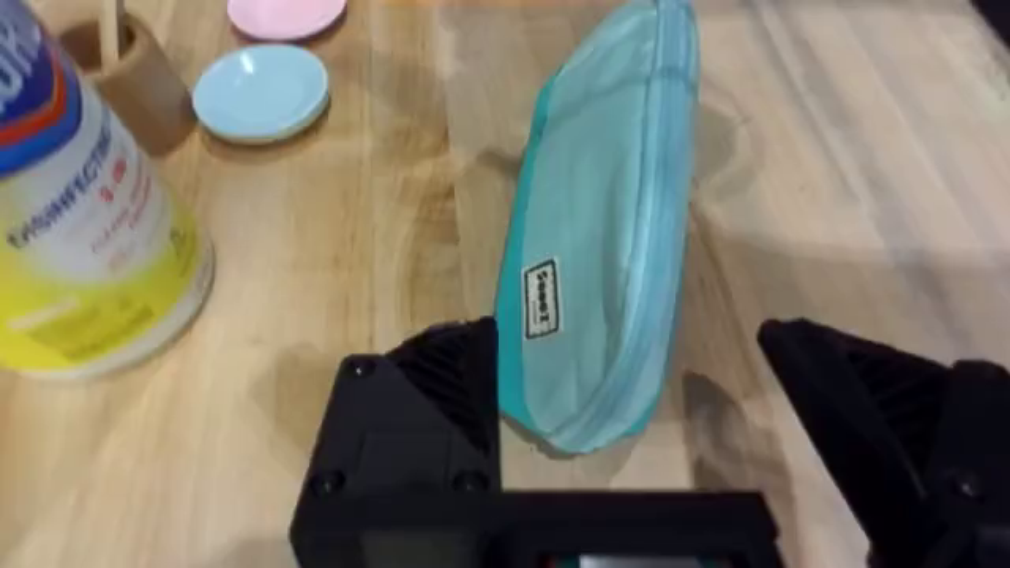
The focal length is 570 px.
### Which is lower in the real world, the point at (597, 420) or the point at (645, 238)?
The point at (597, 420).

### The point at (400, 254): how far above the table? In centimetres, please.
0.0 centimetres.

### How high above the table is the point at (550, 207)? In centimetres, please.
5.7 centimetres.

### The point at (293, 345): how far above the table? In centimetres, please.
0.0 centimetres.

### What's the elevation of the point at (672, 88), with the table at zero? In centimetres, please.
9.7 centimetres.

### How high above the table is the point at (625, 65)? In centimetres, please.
8.7 centimetres.

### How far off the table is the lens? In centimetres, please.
25.8 centimetres.

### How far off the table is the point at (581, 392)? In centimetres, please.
5.8 centimetres.

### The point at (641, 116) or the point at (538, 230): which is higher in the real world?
The point at (641, 116).

